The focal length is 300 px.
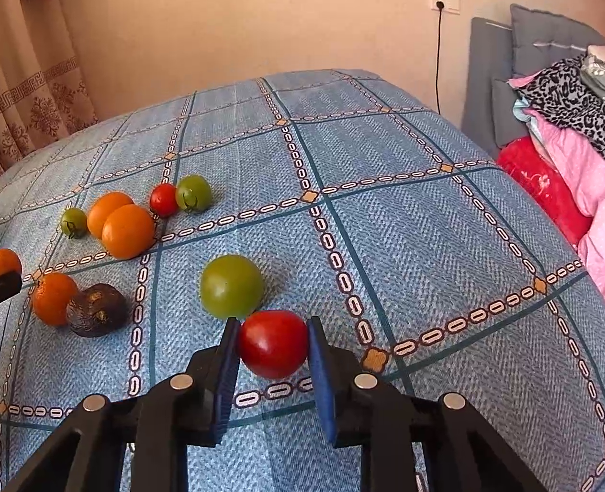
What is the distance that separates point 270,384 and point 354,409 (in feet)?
0.229

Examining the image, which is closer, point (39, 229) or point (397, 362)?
point (397, 362)

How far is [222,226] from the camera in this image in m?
0.203

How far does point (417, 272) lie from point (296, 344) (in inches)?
3.56

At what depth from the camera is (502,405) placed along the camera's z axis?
0.331 ft

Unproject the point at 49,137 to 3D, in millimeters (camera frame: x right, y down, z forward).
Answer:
(-742, -333, 589)

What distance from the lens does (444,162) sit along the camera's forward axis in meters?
0.235

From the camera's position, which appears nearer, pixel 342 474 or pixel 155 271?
pixel 342 474

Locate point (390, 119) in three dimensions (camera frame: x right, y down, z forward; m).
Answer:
(0.101, -0.140, 0.297)

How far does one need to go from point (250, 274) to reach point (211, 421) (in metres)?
0.086

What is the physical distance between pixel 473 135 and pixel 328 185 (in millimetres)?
1429

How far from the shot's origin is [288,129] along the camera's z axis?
0.287 metres

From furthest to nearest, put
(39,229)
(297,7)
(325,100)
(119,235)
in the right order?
(297,7), (325,100), (39,229), (119,235)

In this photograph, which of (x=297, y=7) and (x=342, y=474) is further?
(x=297, y=7)

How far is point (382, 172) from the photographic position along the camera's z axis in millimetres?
230

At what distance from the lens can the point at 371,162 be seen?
241mm

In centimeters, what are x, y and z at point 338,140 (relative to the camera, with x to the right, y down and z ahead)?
(3.6, -10.0, 26.7)

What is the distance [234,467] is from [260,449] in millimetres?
15

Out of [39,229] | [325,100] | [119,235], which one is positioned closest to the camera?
[119,235]

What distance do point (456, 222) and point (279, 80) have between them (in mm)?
380

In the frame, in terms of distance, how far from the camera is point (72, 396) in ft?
0.385

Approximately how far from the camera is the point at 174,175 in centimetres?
26.0

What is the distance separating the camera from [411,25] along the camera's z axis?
918 millimetres
